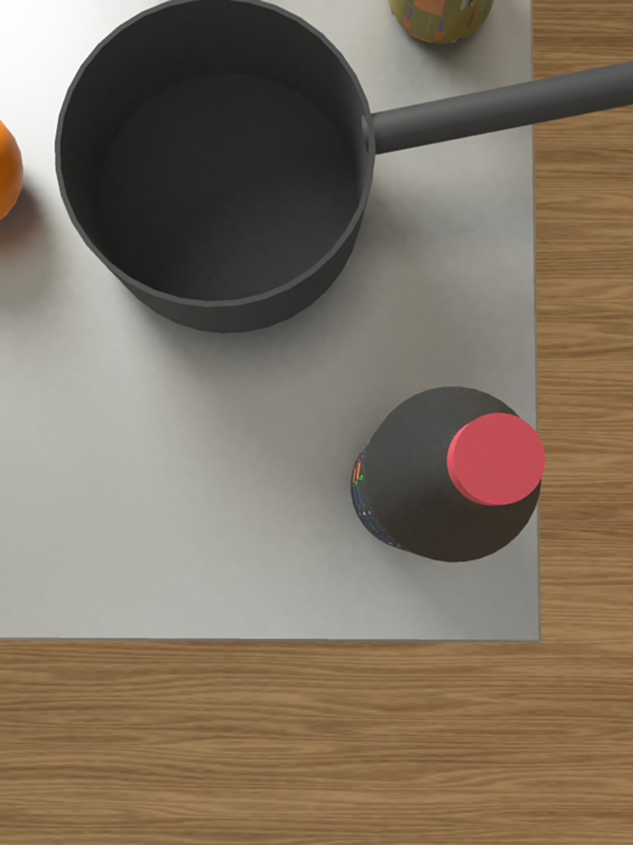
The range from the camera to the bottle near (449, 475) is 38 cm.
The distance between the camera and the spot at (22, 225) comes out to 67 cm.
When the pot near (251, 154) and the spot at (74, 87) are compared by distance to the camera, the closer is the spot at (74, 87).
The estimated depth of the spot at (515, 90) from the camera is 57 cm.
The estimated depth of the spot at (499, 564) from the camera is 65 cm.
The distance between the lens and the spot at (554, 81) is 56 cm.
